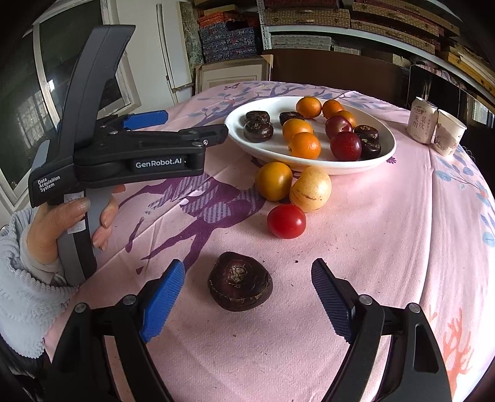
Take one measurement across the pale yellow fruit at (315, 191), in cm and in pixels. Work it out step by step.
Physical span ≈ 3.2 cm
Edge pixels: (297, 179), (327, 200)
Span in the image = √((327 − 297)² + (200 − 179)²) = 37 px
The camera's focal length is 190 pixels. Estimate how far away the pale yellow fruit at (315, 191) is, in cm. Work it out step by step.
Distance from the camera = focal length × physical span / span in the image = 190 × 3.2 / 37 = 16.4 cm
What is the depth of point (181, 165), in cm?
10.7
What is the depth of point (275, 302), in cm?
12.3
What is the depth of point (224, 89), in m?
0.578
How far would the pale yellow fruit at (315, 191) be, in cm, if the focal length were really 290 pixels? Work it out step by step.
Distance from the camera = focal length × physical span / span in the image = 290 × 3.2 / 37 = 25.1 cm
